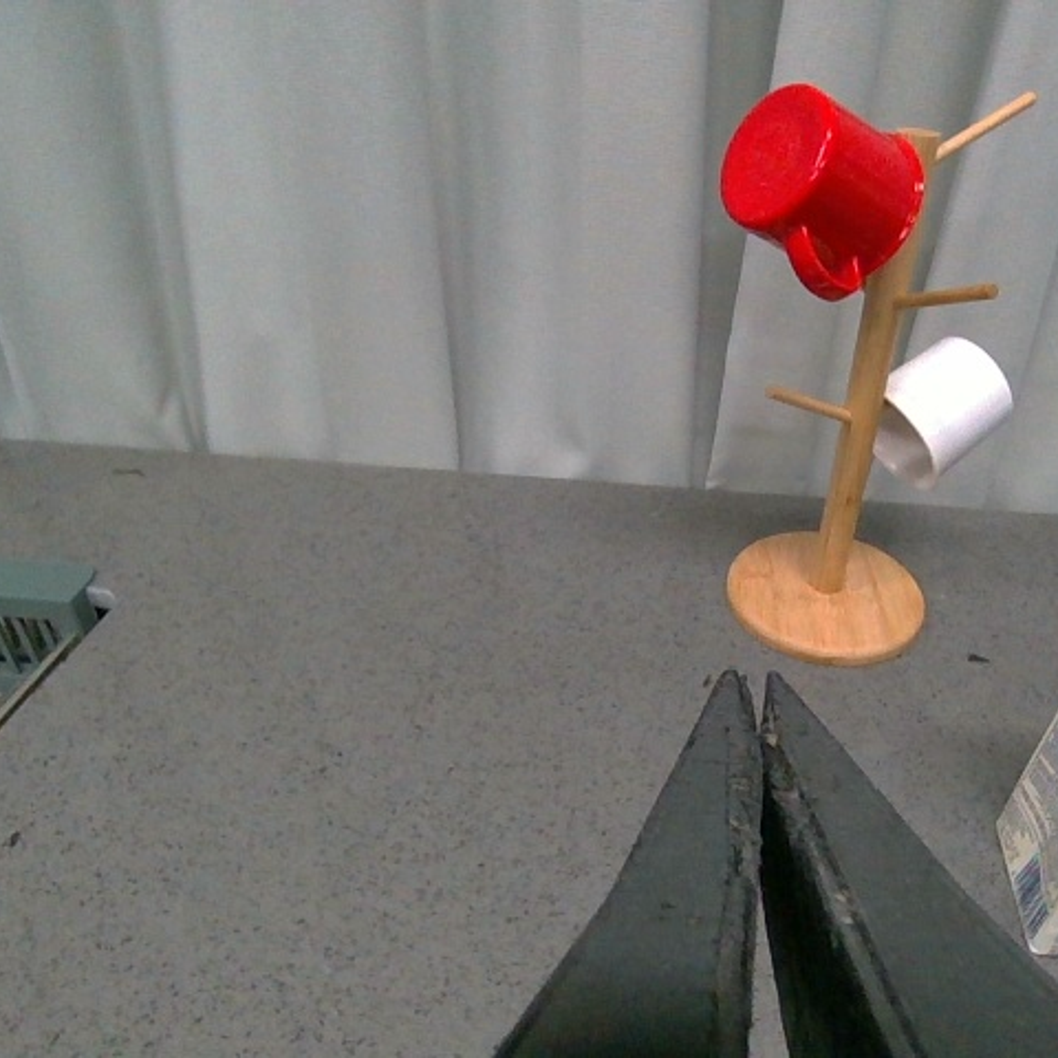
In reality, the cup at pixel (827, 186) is 9.1 centimetres wide.
